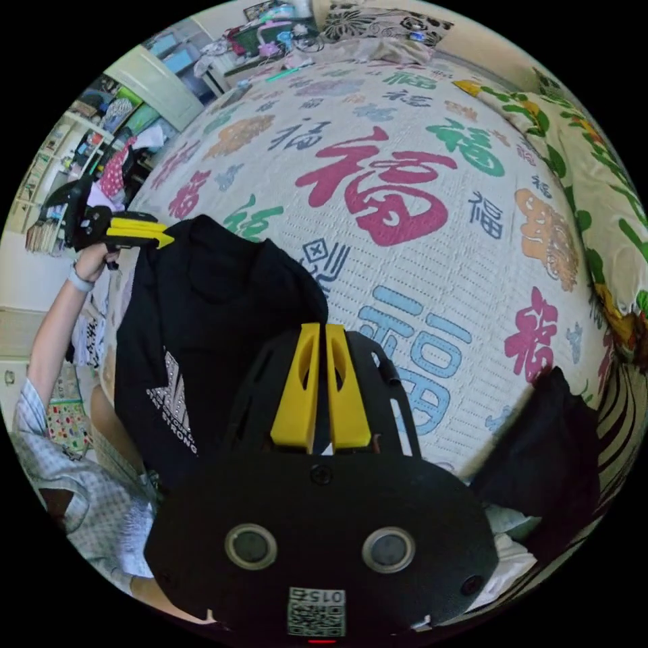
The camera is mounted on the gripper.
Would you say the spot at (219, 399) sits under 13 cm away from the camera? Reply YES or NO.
NO.
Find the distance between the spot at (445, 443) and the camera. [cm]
Around 18.3 cm.
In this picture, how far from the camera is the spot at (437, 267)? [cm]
Around 19.1 cm.
